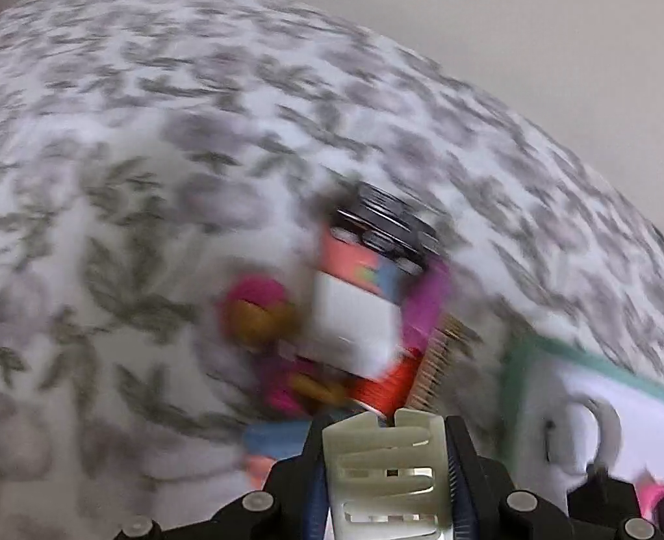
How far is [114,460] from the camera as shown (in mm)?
167

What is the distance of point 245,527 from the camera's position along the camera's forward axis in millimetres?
66

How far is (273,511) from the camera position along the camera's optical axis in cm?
7.2

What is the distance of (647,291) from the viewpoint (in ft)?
1.073

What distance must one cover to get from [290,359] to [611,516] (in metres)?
0.177

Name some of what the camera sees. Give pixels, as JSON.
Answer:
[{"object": "floral bedspread", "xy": [29, 270]}]

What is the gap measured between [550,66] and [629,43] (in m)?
0.104

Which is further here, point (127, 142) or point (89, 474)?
point (127, 142)

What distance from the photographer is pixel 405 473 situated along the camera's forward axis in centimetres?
9.4

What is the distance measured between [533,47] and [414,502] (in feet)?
1.546

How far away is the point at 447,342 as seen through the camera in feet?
0.728

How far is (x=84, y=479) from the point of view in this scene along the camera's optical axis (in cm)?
15.7

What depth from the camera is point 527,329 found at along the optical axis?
262 mm

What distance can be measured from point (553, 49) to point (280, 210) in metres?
0.363

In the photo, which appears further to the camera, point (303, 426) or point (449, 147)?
point (449, 147)

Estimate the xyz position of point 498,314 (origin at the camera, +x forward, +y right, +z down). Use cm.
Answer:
(26.3, 11.7, 3.0)

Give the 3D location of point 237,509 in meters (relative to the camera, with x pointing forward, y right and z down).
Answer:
(0.072, -0.022, 0.050)

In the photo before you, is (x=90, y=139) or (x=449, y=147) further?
(x=449, y=147)
